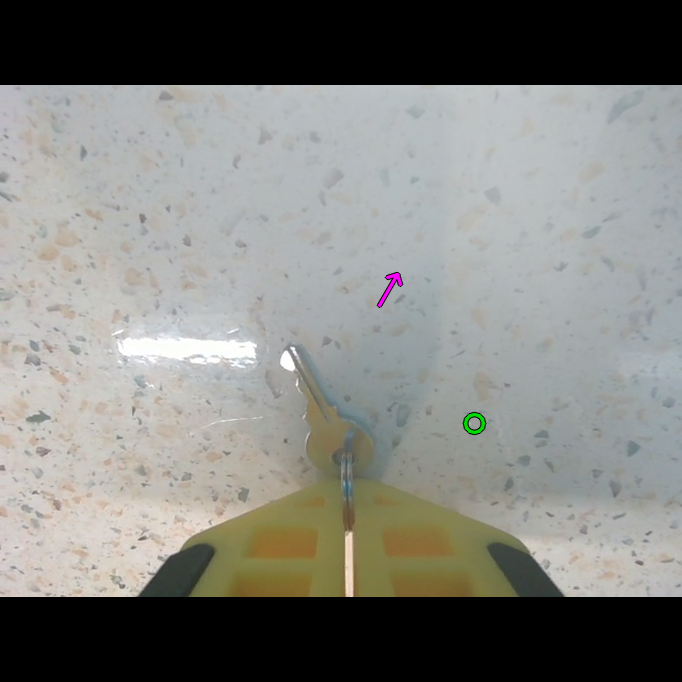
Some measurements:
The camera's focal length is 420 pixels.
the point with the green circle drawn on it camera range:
0.083m
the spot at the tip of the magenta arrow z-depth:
0.073m
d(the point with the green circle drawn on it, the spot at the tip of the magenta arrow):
0.034m
